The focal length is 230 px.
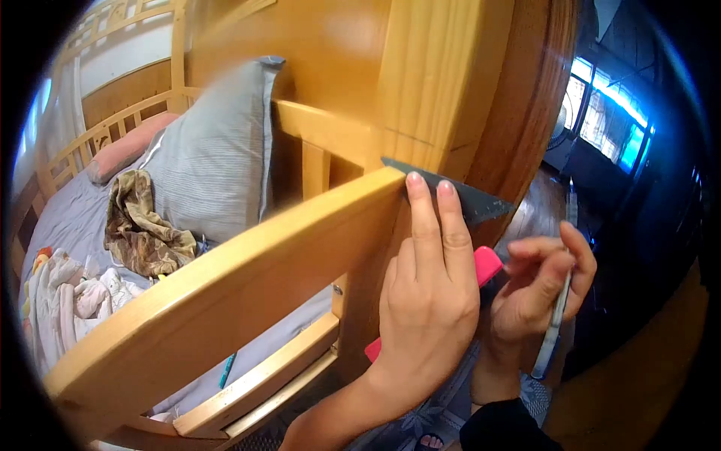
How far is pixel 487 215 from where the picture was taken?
0.145 m

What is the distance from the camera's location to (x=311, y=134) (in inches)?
13.64

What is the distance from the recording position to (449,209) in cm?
14.8

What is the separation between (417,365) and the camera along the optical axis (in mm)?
136

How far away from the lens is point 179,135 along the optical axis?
0.440m

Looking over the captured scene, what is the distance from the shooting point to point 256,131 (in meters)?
0.367

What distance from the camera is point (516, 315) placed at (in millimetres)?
141
